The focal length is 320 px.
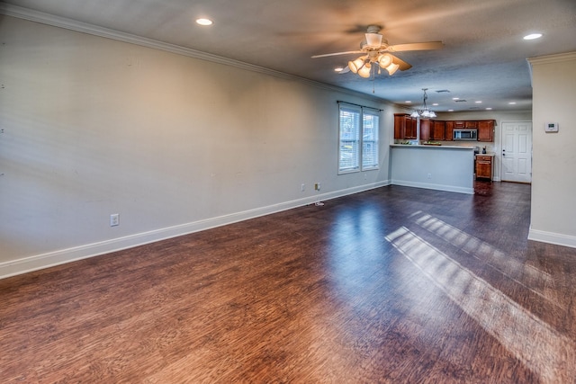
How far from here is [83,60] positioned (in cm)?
337

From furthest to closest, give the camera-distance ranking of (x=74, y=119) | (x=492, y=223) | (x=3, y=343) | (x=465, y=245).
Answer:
(x=492, y=223), (x=465, y=245), (x=74, y=119), (x=3, y=343)

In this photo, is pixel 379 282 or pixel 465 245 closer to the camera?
pixel 379 282

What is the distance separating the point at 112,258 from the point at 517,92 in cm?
840

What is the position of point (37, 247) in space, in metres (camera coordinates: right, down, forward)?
(-2.55, 0.57, 3.24)

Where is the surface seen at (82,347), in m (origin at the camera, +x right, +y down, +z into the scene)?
(-1.30, 0.98, 2.01)

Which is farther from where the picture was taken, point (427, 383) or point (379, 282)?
point (379, 282)

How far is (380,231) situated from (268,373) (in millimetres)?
3183

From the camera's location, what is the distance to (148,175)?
158 inches

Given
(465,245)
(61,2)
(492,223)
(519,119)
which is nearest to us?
(61,2)

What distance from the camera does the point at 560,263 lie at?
3.43 metres

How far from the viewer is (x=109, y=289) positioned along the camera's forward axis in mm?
2814

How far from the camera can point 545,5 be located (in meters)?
2.73

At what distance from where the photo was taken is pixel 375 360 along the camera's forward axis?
1.89 metres

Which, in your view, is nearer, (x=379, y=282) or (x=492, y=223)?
(x=379, y=282)

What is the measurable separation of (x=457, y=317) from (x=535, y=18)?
285cm

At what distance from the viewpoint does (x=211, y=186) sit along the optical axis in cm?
470

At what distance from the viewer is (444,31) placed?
11.0 feet

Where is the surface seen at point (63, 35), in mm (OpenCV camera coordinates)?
(-2285, -1593, 3240)

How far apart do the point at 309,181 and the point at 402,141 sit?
4.93 metres

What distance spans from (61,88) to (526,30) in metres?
4.81

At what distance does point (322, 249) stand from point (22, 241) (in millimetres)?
3119

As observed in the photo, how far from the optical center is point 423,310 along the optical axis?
2449mm
